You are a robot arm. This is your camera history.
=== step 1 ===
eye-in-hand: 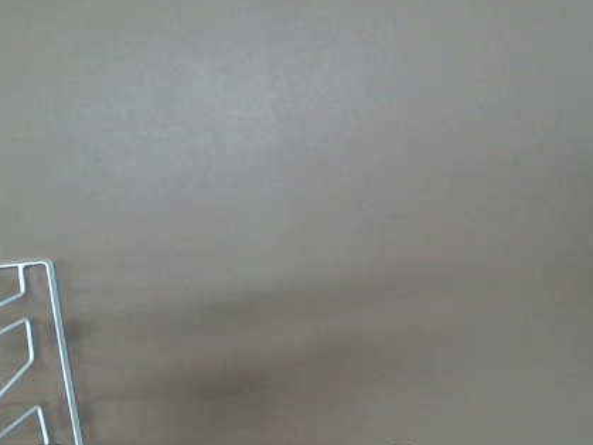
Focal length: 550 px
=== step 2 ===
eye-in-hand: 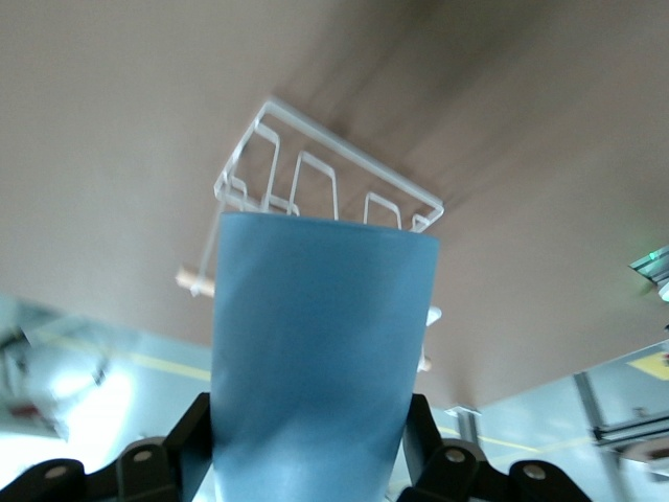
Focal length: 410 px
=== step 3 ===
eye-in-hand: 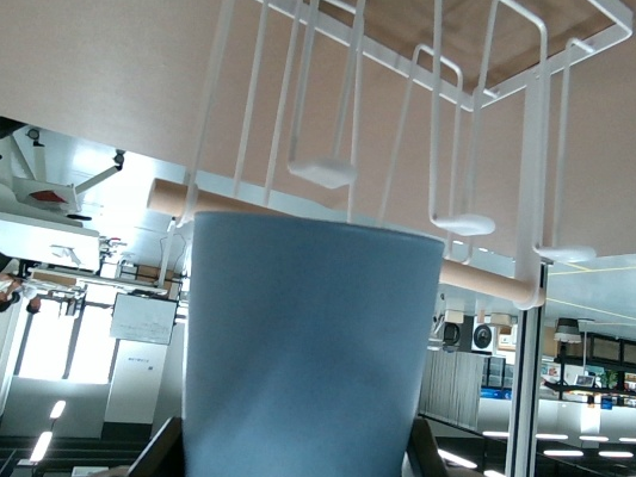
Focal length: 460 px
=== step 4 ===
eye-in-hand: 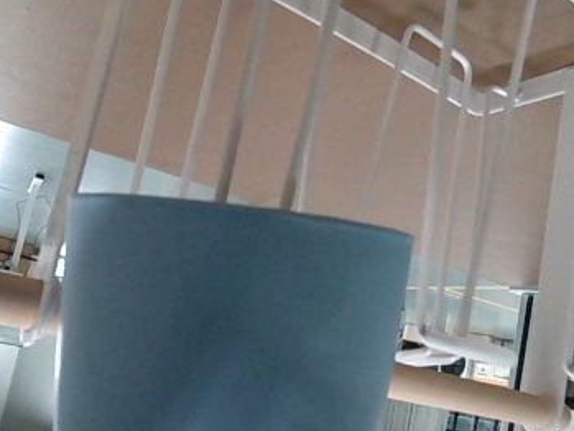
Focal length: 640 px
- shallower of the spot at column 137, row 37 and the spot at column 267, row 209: the spot at column 267, row 209
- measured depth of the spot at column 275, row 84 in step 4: 41.4 centimetres
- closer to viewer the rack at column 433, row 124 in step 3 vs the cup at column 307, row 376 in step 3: the cup
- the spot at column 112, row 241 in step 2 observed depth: 52.9 centimetres
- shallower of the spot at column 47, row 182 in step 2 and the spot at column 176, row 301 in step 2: the spot at column 47, row 182 in step 2
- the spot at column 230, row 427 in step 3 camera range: 11.1 centimetres
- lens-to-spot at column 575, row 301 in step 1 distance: 55.0 centimetres
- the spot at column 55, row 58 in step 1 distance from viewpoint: 49.3 centimetres
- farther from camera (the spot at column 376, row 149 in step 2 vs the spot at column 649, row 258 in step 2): the spot at column 649, row 258 in step 2
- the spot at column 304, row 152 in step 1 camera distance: 51.8 centimetres
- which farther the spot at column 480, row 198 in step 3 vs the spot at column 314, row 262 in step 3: the spot at column 480, row 198 in step 3
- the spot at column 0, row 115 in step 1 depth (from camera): 49.3 centimetres
